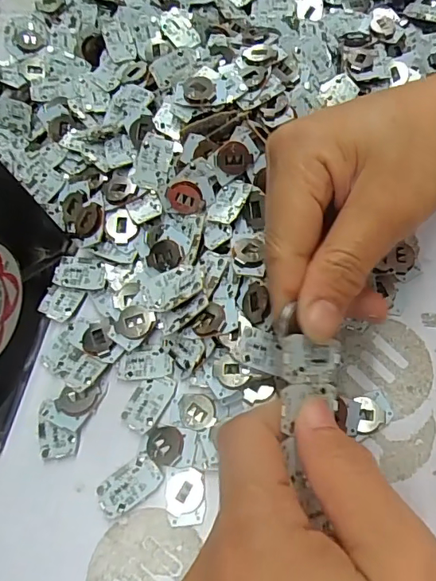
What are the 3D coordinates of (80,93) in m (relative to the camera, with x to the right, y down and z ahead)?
(-0.088, -0.131, 0.319)

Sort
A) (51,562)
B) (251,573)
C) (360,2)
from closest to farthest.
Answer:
(251,573) → (51,562) → (360,2)

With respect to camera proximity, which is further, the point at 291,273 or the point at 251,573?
the point at 291,273

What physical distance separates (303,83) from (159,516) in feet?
0.808

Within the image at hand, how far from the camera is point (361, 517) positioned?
0.433 ft

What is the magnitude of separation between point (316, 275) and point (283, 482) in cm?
7.2

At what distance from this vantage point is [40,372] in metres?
0.268

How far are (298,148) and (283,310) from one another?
0.062 metres

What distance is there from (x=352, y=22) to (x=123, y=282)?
239mm

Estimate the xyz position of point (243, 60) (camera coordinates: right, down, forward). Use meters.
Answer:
(0.017, -0.140, 0.279)

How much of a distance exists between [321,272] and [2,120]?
262mm

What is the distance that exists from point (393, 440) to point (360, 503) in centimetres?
10.8

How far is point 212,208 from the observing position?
0.263 metres

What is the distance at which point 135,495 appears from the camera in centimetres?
23.6

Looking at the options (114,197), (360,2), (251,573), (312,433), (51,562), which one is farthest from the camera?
(360,2)

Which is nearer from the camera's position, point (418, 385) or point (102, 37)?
point (418, 385)

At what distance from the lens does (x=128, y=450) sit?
9.77 inches

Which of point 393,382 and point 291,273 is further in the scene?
point 393,382

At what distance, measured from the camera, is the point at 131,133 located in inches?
10.94

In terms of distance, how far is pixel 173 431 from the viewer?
0.245 meters

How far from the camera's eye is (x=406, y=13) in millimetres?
322

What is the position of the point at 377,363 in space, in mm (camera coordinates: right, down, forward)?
(86, 38, 245)

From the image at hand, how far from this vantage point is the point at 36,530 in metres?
0.244
